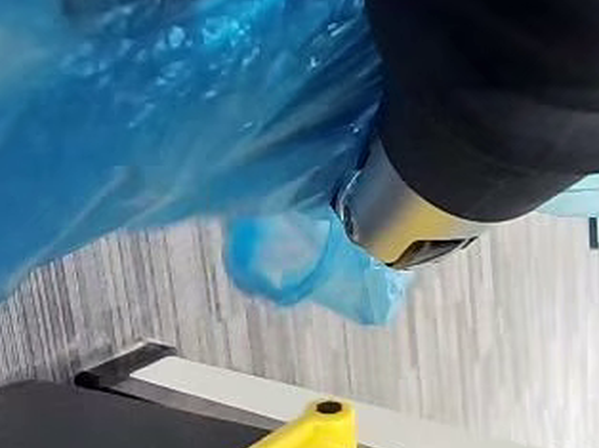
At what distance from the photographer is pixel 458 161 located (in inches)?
4.00

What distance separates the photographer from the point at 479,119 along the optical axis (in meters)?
0.083

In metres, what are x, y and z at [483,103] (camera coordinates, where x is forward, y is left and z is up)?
(0.081, -0.027, 0.018)

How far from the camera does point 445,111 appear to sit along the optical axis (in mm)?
89

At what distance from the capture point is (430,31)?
0.079 metres

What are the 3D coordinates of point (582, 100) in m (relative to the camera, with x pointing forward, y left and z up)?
(0.073, -0.039, 0.017)

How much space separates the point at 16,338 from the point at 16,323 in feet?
0.062

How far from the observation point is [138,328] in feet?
2.971

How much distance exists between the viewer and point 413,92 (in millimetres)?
93

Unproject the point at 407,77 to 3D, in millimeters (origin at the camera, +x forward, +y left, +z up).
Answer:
(90, -17, 24)

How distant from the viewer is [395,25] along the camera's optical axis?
0.086m

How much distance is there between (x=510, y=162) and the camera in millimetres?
90

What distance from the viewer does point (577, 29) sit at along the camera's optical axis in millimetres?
64

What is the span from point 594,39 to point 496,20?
1.2 centimetres
